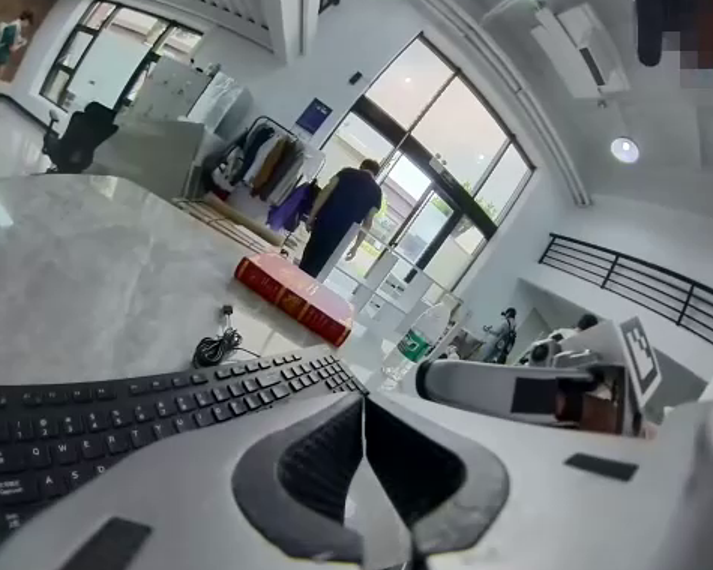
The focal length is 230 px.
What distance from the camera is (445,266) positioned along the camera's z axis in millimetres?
4067

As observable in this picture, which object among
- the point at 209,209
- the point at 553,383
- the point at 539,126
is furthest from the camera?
the point at 539,126

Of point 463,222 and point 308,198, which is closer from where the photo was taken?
point 308,198

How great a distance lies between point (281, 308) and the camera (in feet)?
1.481

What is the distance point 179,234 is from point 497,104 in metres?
5.006

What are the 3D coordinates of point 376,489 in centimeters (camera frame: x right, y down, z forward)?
(2.2, 23.9, 21.2)

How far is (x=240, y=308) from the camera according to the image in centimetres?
37.3

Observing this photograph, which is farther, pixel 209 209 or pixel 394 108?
pixel 394 108

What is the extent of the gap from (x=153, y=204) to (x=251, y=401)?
582 millimetres

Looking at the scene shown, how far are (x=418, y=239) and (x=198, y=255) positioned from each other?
12.134 ft

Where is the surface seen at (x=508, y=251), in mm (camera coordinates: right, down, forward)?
(2959, -655, 3909)

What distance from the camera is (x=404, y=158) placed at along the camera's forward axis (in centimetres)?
327.2

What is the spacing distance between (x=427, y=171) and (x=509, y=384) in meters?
3.892

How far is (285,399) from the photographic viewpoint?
245mm

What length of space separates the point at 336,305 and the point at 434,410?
1.495 ft

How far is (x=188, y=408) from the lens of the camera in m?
0.157

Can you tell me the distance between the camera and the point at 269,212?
256.4cm

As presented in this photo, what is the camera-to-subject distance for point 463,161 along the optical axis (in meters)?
3.430

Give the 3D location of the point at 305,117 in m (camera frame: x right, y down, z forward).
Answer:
(-0.666, -2.155, 2.488)

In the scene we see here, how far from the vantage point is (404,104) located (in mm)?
2926

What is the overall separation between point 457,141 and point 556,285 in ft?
10.601

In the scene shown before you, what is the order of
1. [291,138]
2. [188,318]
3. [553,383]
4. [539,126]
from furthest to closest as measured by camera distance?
[539,126], [291,138], [188,318], [553,383]

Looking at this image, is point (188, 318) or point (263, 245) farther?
point (263, 245)
